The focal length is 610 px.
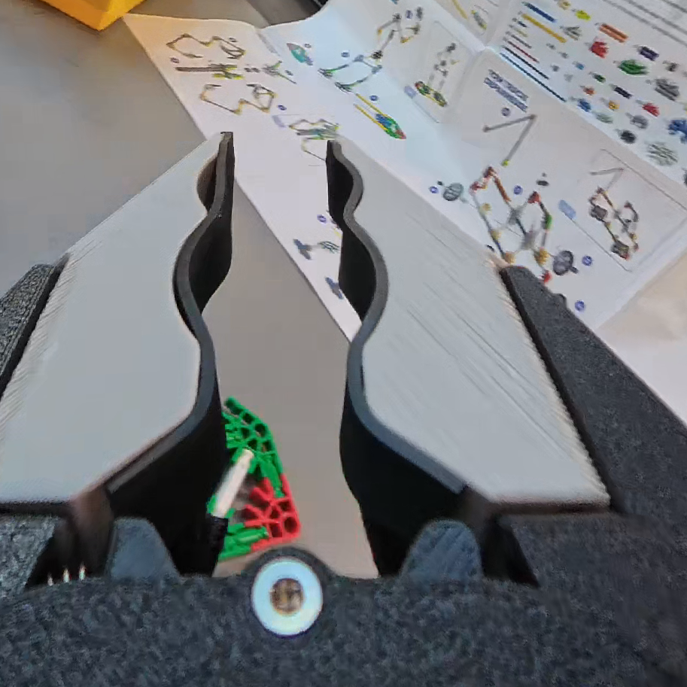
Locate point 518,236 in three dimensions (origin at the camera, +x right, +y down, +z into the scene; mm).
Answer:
(127, -83, 448)

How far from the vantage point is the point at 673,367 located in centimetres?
39.9

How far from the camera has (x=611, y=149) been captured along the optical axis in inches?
15.31

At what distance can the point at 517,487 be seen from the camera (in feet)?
0.23

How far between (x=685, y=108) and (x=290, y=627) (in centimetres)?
39.9

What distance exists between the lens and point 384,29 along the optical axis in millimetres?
491

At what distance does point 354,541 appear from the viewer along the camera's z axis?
0.27 metres

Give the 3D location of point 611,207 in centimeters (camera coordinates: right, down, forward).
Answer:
(17.3, -9.3, 40.1)

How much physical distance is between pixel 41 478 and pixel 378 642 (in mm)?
38

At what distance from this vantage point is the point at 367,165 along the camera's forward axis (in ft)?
0.39

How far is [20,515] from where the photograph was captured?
2.56 inches

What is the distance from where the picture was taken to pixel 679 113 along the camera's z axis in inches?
14.10

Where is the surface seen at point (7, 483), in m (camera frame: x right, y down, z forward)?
(-0.036, 0.014, 0.067)

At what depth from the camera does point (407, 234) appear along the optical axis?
103 millimetres
